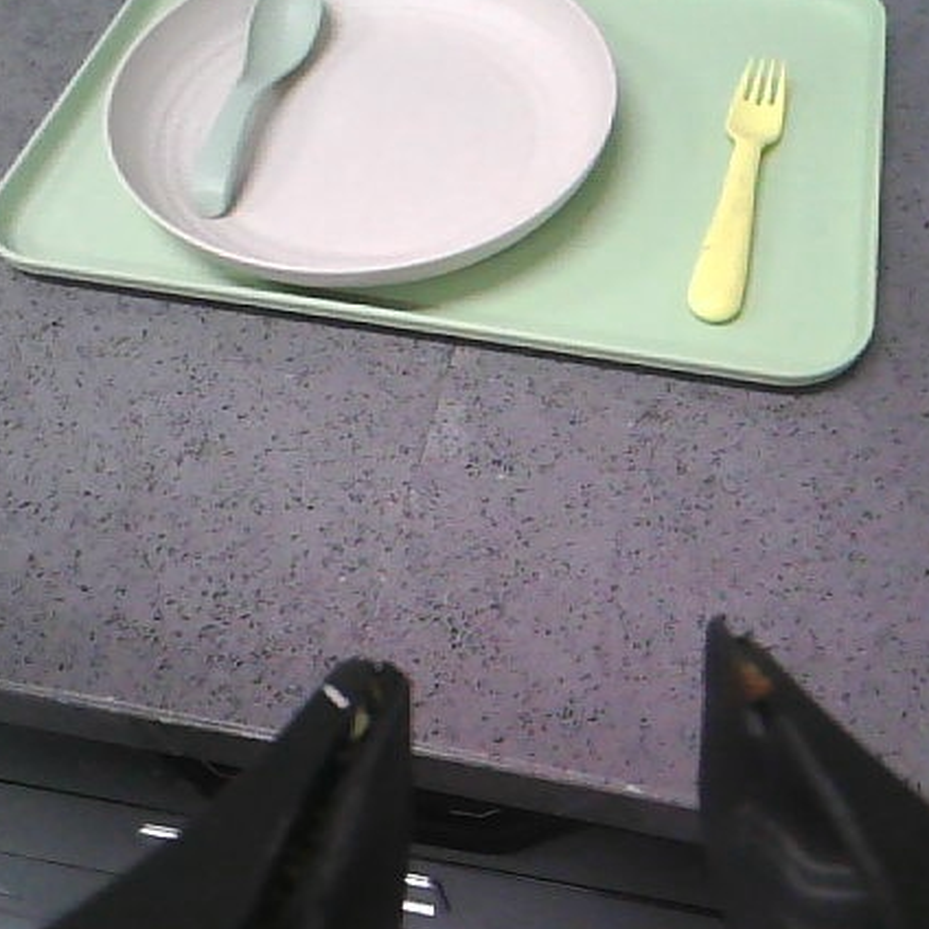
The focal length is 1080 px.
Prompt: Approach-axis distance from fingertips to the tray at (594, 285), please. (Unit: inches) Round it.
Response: 14in.

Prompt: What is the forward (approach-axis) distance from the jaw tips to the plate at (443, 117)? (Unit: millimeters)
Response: 434mm.

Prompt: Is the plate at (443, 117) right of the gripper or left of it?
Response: Left.

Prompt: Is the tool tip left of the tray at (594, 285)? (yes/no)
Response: Yes.

